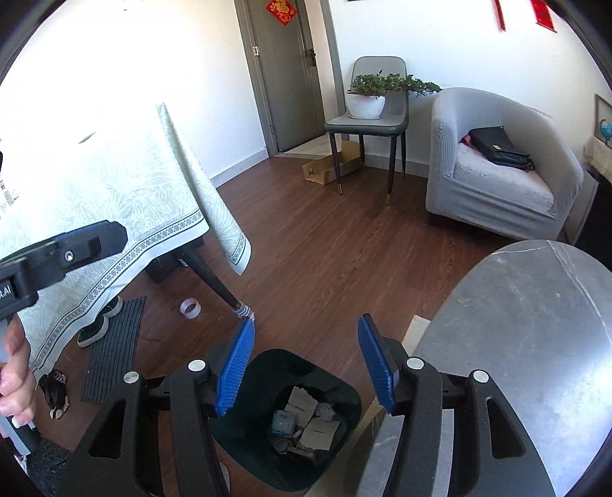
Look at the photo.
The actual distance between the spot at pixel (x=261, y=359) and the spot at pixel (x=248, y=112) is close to 207 cm.
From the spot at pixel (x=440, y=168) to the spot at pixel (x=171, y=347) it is 125 cm.
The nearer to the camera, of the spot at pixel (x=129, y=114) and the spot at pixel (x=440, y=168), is the spot at pixel (x=129, y=114).
